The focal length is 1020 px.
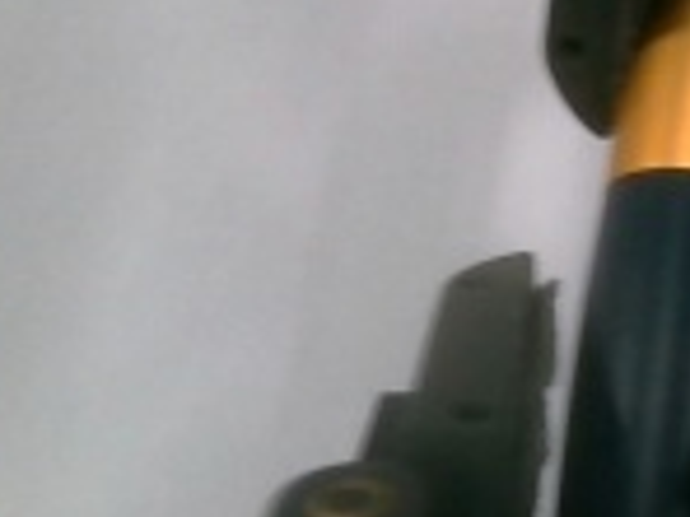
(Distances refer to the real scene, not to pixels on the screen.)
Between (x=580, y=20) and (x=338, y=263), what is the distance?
82 millimetres

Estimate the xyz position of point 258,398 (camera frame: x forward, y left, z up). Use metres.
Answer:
(0.155, 0.012, -0.021)

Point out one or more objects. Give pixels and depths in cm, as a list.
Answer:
- dark blue handle (655, 486): 7.4 cm

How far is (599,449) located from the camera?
77 millimetres

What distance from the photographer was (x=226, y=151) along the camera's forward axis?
170 mm

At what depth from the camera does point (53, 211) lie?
0.555 ft

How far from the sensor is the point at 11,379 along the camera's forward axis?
0.160m

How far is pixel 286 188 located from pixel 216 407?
0.036 m

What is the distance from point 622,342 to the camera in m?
0.078

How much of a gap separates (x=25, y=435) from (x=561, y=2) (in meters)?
0.106

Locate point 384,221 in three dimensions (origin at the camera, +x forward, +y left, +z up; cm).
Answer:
(16.3, -0.7, 0.6)

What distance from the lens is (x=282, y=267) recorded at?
162 millimetres

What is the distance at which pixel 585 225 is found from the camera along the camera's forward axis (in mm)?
159

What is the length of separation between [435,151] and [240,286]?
1.49 inches

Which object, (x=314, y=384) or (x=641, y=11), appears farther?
(x=314, y=384)

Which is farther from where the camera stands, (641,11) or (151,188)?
(151,188)

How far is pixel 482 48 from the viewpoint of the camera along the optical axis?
0.173 metres

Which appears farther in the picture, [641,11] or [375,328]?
[375,328]
